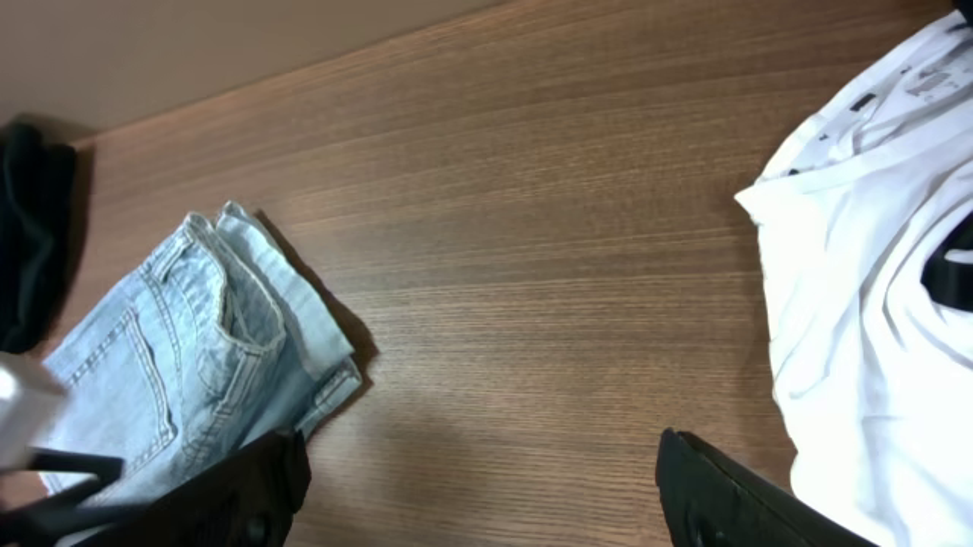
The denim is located 12.5 inches from the end effector's fingertips.
